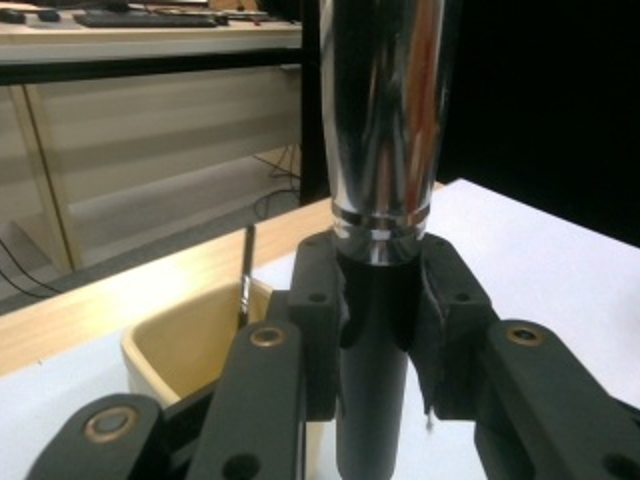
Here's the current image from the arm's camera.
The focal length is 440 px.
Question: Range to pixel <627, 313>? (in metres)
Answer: Pixel <627, 313> is at a depth of 0.429 m.

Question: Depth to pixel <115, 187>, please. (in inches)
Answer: The distance from the camera to pixel <115, 187> is 58.0 in.

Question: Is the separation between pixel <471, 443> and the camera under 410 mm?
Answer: yes

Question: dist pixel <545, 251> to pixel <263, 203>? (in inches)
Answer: The segment joining pixel <545, 251> and pixel <263, 203> has a length of 64.3 in.

